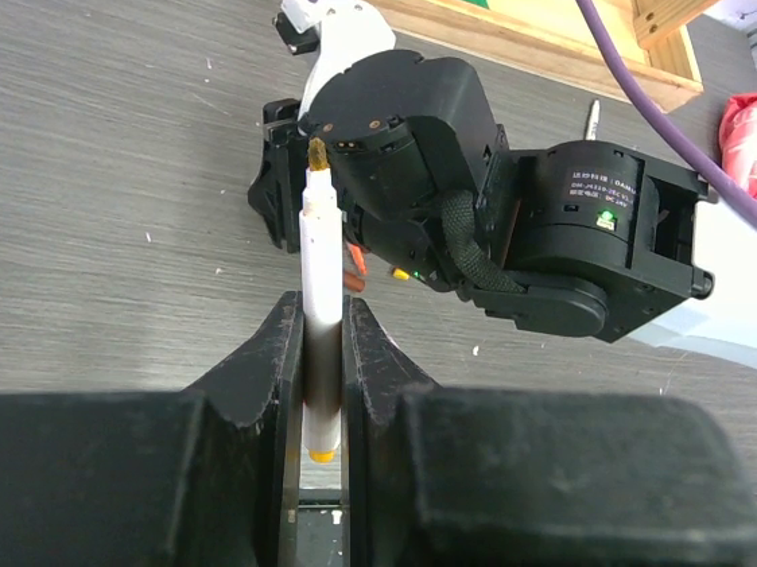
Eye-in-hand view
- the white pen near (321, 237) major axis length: 7.8 centimetres
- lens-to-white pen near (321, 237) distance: 11.3 centimetres
